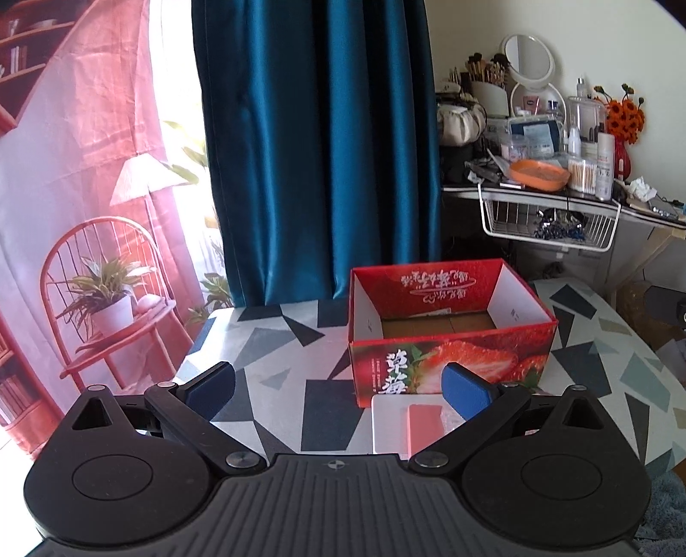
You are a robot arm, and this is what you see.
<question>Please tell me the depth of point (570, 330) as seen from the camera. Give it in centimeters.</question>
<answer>51.3</answer>
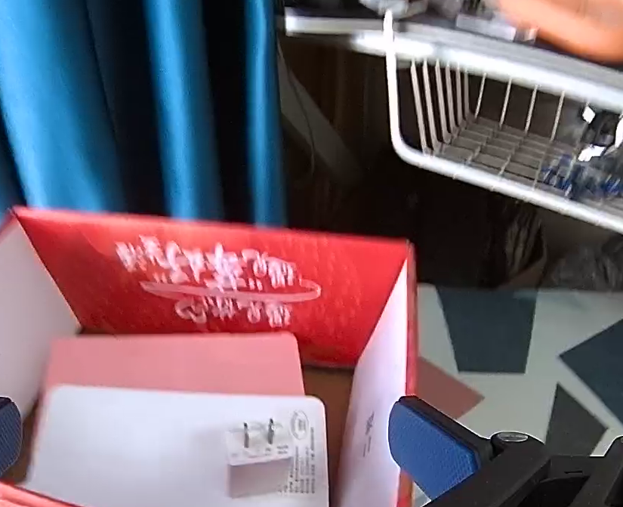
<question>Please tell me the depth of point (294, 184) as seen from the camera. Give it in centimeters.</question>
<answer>86.3</answer>
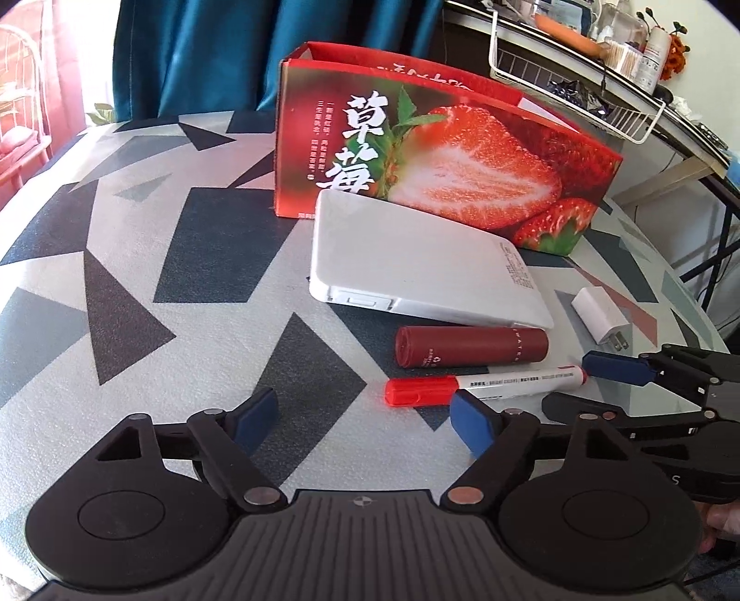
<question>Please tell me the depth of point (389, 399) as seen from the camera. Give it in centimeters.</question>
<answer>16.1</answer>
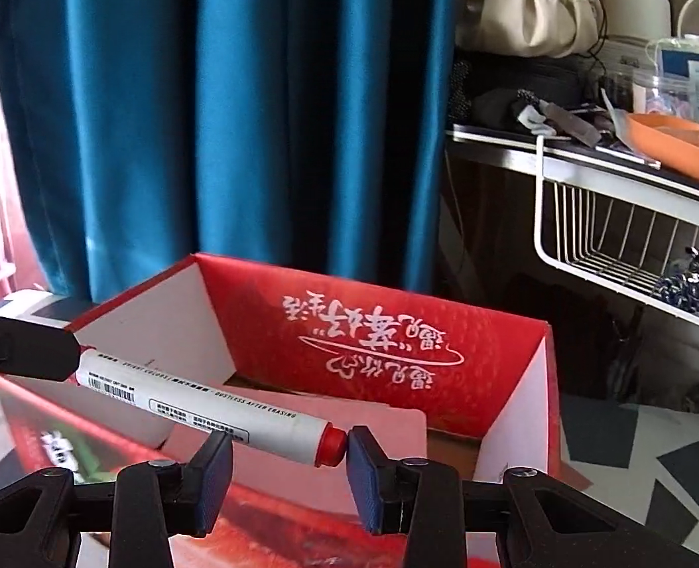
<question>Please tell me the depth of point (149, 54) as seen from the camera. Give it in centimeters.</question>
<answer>41.6</answer>
